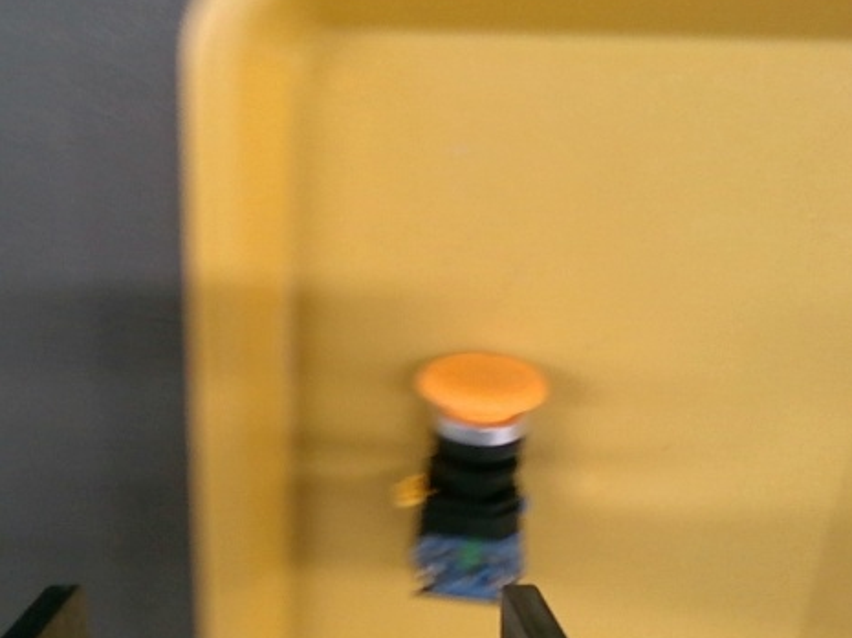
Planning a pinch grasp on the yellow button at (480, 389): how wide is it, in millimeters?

roughly 40 millimeters

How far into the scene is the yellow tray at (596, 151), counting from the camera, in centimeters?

roughly 21.3 centimeters

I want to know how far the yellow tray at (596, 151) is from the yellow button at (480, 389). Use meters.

roughly 0.080 meters

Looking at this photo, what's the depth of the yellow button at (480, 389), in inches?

roughly 8.4 inches

